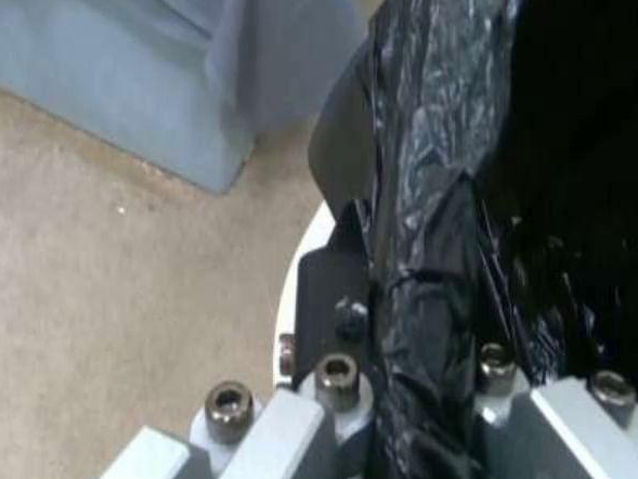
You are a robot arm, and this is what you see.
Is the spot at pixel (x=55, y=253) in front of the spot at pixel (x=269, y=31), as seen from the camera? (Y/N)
N
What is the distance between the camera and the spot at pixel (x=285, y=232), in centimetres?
57.1
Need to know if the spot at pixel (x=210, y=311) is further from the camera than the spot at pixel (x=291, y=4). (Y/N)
Y
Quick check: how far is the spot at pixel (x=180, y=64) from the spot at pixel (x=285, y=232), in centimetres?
17.4
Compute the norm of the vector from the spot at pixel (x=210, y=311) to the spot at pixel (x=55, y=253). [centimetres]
16.3
